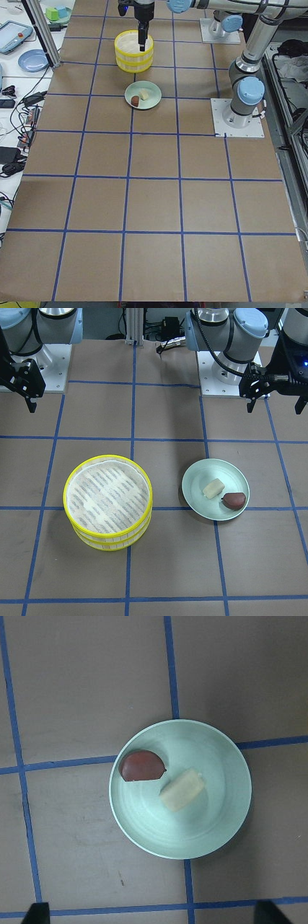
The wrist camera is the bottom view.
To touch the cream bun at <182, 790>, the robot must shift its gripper 6.9cm to the right, 2.2cm up and 32.2cm forward.
